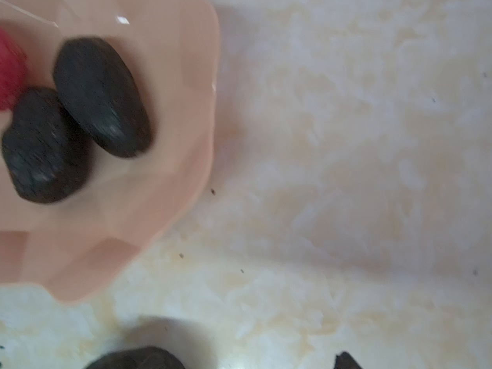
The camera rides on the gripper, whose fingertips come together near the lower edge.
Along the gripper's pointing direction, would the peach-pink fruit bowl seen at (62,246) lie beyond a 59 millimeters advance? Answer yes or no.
Yes
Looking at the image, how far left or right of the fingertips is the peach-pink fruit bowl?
134 millimeters left, more or less.
